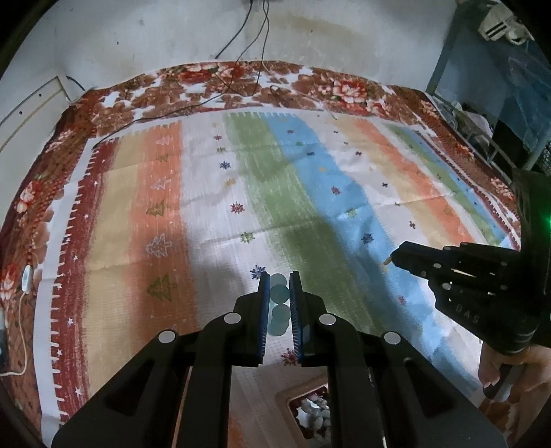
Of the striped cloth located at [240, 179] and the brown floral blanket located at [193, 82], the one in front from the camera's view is the striped cloth.
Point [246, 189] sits 36.8cm from the camera.
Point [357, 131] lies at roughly 60.2cm from the camera.
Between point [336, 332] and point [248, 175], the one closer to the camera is point [336, 332].
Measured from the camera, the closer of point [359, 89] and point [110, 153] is point [110, 153].
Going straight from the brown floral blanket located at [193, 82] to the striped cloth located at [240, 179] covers 59.3cm.
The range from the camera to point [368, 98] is 79.0cm.
